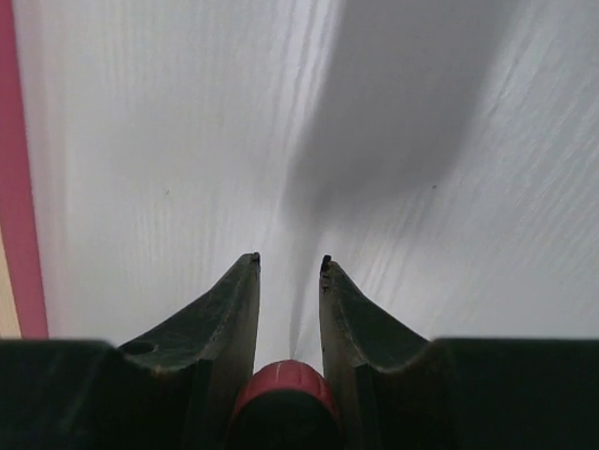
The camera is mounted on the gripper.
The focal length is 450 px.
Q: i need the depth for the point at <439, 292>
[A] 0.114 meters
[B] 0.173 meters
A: [B] 0.173 meters
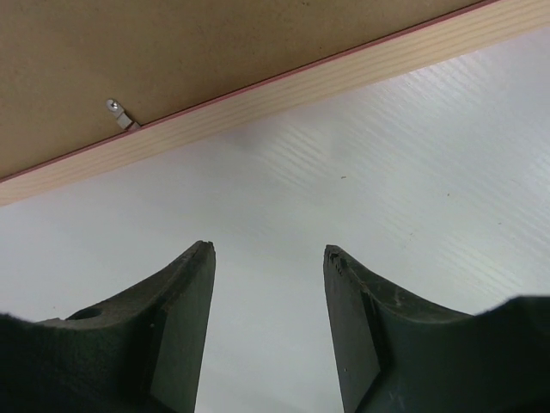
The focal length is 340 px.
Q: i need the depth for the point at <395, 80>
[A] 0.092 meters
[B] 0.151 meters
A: [B] 0.151 meters
